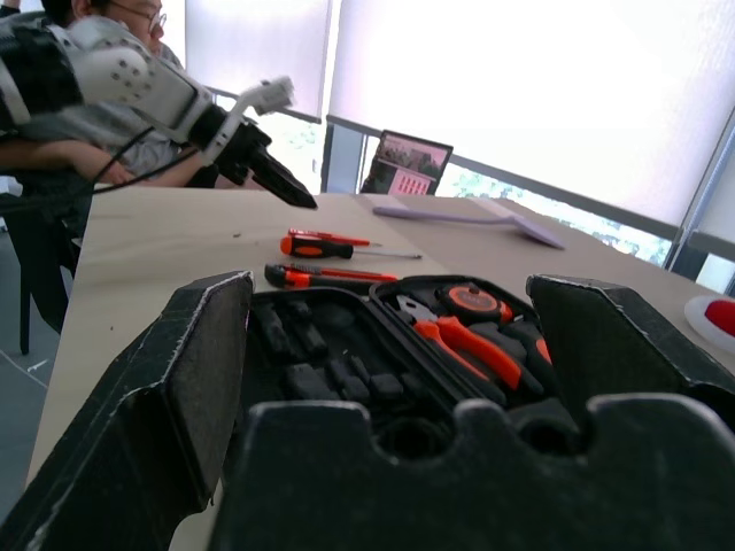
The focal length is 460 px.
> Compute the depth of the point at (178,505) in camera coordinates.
Depth: 0.065 m.
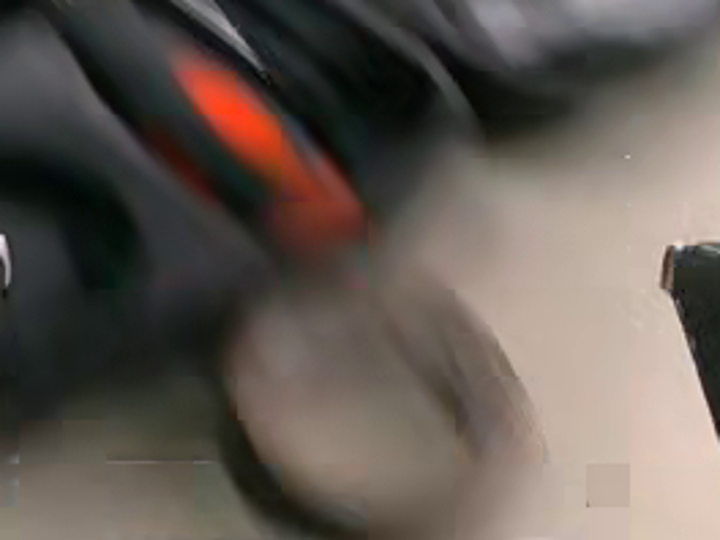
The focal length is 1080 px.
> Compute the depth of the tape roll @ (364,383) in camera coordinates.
Depth: 0.205 m.
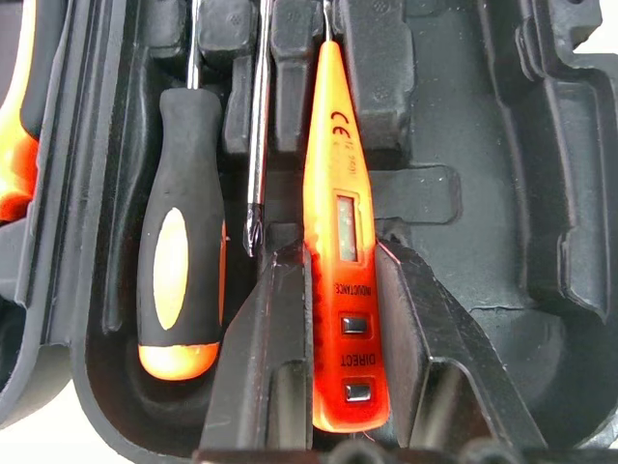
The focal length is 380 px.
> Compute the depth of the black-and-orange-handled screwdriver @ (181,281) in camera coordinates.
Depth: 0.103 m.
